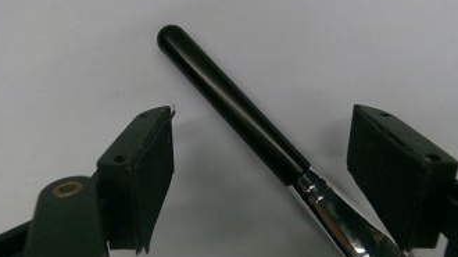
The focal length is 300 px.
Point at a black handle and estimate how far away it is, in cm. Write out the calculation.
Position in the image: (265, 141)
Edges: (161, 30), (299, 176)
Apparent size = sqrt((299 - 161)**2 + (176 - 30)**2) = 201 px
Physical size ~ 7.3 cm
Distance from the camera = focal length * physical size / apparent size = 300 * 7.3 / 201 = 10.9 cm
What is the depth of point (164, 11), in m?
0.12
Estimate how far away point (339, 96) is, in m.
0.11
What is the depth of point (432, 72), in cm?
11.0
